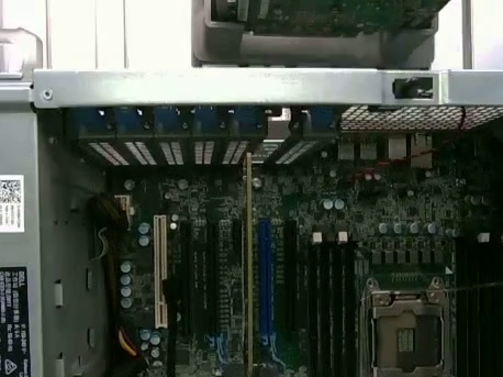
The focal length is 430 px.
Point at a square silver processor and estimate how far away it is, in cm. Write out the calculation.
Position in the image: (405, 336)
Edge pixels: (360, 340), (449, 337)
Size in pixels = sqrt((449 - 360)^2 + (340 - 337)^2) = 89 px
Real size ≈ 7.6 cm
Depth = focal length * real size / size in pixels = 430 * 7.6 / 89 = 36.7 cm
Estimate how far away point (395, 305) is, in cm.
35.0
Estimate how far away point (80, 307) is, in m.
0.26
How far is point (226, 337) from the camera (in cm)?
34.6
